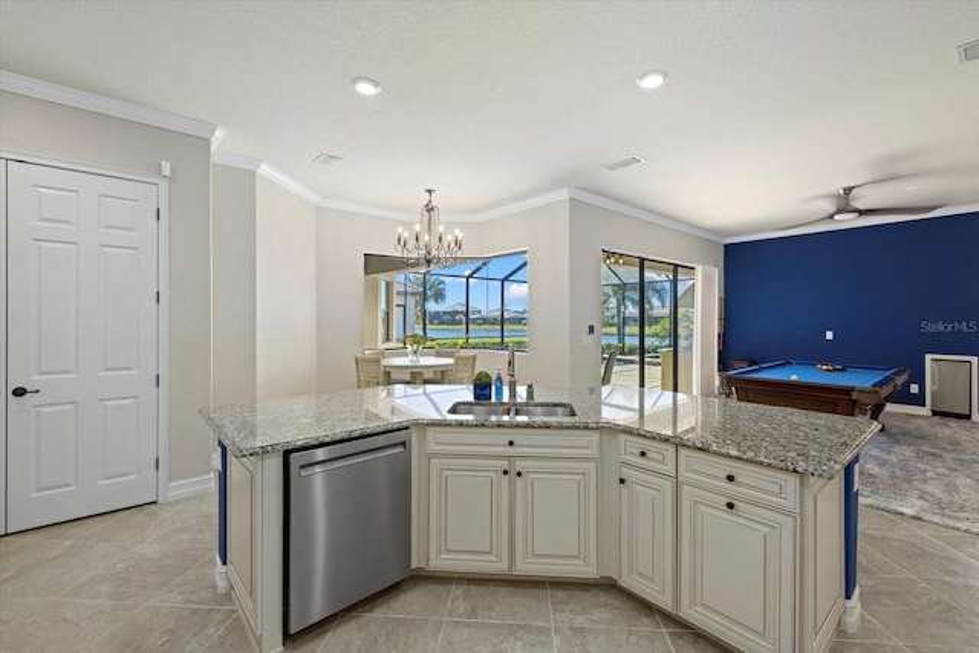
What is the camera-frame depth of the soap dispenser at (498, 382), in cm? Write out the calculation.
Opposite edges: (498, 368), (499, 401)
Real size across the view ≈ 21.7 cm
Size in pixels = √((499 − 498)² + (401 − 368)²) = 33 px
Focal length ≈ 440 px
Distance = focal length × real size ÷ size in pixels = 440 × 21.7 ÷ 33 = 289.3 cm
